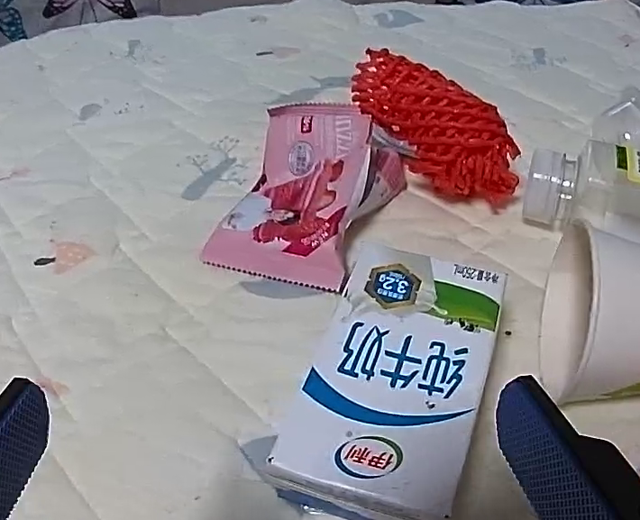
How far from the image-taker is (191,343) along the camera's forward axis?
260 mm

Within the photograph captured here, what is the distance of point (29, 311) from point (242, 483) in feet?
0.517

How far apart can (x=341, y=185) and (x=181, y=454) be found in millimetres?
156

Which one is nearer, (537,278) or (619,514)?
(619,514)

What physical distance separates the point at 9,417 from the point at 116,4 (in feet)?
3.862

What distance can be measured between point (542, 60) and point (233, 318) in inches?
14.32

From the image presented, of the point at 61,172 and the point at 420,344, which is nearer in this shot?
the point at 420,344

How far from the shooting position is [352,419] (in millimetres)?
186

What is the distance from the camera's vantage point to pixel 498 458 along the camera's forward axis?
0.698ft

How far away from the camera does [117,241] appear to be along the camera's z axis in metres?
0.312

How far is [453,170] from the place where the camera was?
0.292 m

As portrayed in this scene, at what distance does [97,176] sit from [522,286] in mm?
279

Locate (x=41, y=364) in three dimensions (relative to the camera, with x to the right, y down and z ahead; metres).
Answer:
(-0.139, 0.055, 0.252)

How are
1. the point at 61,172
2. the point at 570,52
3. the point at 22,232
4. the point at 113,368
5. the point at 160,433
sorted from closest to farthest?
the point at 160,433
the point at 113,368
the point at 22,232
the point at 61,172
the point at 570,52

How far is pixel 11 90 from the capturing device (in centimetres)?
45.8

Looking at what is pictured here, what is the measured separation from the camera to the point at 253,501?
20.5 centimetres

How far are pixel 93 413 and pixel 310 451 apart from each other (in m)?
0.115

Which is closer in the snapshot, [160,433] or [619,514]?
[619,514]

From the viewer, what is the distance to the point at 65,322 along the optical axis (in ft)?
0.890

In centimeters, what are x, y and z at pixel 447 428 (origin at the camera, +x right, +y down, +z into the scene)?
(4.4, 5.7, 17.9)

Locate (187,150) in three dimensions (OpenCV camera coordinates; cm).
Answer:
(-9.1, -7.5, 37.0)

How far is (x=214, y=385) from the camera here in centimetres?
24.4

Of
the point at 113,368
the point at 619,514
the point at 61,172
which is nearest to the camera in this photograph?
the point at 619,514
